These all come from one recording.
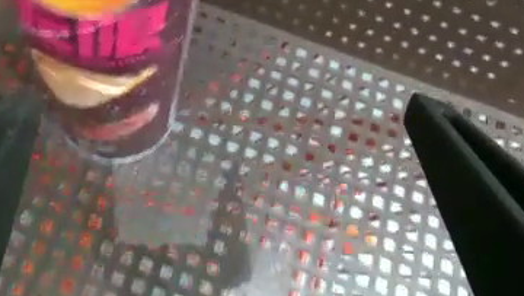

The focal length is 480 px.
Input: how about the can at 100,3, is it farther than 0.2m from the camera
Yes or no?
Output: No
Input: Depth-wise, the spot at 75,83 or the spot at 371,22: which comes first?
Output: The spot at 75,83
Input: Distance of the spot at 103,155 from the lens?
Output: 0.248m
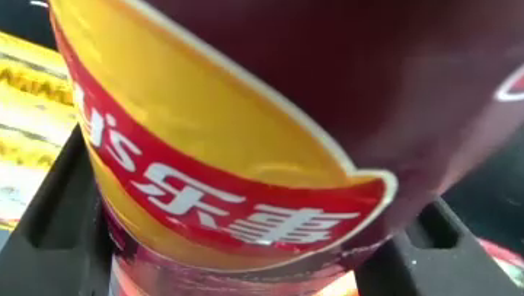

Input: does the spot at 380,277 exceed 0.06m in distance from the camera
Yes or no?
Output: Yes
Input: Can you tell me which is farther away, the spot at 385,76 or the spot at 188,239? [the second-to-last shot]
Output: The spot at 385,76
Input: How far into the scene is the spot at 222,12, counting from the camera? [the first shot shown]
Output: 0.299m
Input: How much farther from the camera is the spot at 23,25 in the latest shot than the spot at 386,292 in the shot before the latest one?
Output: 0.198m
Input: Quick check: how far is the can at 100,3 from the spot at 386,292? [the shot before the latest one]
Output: 0.217m
